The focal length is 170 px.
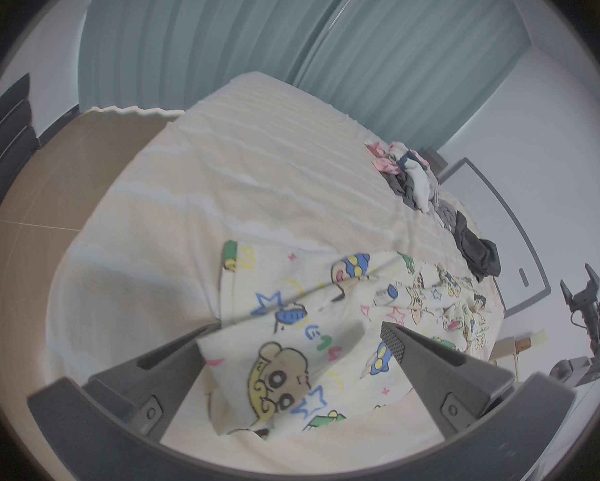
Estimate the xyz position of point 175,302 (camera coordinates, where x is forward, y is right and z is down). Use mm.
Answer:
(99, -87, 43)

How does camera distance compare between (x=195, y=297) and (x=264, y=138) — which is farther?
(x=264, y=138)

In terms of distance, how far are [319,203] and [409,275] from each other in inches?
6.39

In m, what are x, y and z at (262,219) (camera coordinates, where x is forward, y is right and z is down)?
(0.178, -0.040, -0.023)

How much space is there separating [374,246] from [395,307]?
0.113m

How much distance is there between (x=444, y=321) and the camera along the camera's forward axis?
0.201 m

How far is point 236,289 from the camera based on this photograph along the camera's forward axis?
0.393 ft

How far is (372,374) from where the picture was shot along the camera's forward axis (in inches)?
4.60

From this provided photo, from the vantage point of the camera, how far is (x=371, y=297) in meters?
0.140

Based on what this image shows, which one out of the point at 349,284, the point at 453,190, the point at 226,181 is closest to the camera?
the point at 349,284

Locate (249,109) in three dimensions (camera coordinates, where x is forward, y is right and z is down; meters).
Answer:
(0.334, -0.119, -0.309)

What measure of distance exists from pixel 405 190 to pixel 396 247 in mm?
283

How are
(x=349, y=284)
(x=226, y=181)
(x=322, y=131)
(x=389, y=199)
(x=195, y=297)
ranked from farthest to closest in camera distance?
(x=322, y=131)
(x=389, y=199)
(x=226, y=181)
(x=349, y=284)
(x=195, y=297)

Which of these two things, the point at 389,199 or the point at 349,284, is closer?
the point at 349,284

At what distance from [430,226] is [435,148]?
182.6 cm

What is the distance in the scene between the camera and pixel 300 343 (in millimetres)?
100

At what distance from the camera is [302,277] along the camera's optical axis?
0.134 m

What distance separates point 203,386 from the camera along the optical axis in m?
0.077

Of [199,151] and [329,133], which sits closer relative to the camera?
[199,151]

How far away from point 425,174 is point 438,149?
176.6 centimetres

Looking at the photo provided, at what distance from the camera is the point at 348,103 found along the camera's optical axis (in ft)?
3.446

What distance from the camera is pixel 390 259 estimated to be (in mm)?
192

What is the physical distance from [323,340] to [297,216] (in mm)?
140
